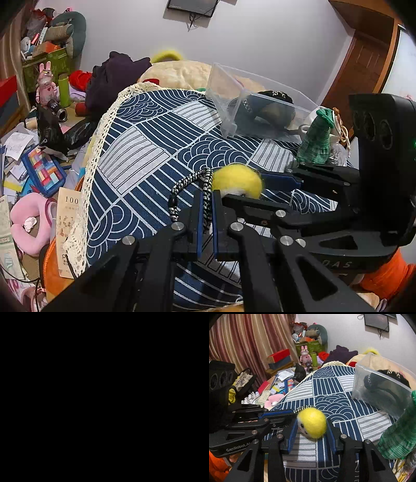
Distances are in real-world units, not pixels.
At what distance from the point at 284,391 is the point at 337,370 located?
0.480m

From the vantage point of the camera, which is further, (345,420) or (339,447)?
(345,420)

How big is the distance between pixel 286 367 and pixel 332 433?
3.395 ft

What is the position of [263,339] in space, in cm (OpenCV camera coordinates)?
(-89.8, -108.9, 102.8)

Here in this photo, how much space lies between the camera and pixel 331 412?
0.154 meters

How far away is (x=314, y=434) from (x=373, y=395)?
4.88 inches

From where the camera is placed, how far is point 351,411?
144 millimetres

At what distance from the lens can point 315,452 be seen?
10.4cm

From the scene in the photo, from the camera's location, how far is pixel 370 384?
11.5 cm

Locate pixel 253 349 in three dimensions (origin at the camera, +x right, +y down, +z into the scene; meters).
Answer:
(-1.069, -0.916, 1.030)

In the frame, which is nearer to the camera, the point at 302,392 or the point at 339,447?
the point at 339,447

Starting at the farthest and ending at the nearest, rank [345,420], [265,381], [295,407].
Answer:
[265,381] → [295,407] → [345,420]

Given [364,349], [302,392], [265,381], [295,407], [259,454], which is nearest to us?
[259,454]

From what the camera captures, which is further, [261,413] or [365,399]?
[365,399]

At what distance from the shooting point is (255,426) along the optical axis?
7.6cm

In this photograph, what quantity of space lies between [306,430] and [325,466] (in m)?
0.063

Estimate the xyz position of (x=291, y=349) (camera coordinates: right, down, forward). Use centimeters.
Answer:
(-41.7, -99.5, 145.4)

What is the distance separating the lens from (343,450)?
2.41 inches

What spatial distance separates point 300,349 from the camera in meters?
1.413

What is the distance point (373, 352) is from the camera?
92.4 cm

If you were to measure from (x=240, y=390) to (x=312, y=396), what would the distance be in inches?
50.95

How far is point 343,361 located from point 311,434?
2.090ft

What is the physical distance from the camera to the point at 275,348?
1.300 meters
